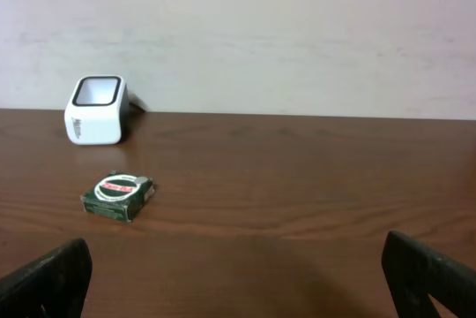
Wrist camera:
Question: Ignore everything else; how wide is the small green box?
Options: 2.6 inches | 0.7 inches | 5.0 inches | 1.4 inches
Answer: 2.6 inches

